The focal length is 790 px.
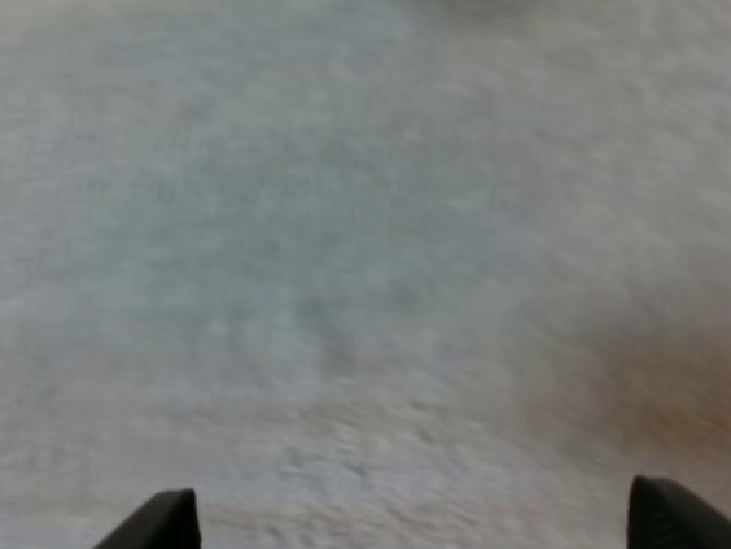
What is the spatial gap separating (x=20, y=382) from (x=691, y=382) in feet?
0.961

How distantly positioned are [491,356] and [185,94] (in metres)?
0.180

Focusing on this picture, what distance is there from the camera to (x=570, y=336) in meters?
0.288

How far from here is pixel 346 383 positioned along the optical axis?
1.040 ft

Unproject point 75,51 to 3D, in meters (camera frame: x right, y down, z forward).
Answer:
(-0.138, -0.106, 0.382)

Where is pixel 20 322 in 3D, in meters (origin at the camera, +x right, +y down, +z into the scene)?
(-0.164, 0.023, 0.377)

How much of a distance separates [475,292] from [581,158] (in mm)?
63

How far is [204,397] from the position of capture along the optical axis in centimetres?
33.9

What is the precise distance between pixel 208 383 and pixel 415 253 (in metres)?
0.107

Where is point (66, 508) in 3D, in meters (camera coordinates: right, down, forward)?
(-0.135, 0.105, 0.359)

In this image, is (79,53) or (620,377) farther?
(79,53)

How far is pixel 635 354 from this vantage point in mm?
280

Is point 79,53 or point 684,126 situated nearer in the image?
point 684,126

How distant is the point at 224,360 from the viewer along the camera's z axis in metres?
0.337

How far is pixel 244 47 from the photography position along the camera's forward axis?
34.9cm

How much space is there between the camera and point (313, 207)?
329 millimetres

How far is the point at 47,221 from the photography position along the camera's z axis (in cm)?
37.7

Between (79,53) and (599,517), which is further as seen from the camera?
(79,53)

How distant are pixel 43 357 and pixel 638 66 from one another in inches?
11.24

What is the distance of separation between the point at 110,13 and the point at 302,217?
0.471 ft

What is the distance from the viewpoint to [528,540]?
288 millimetres
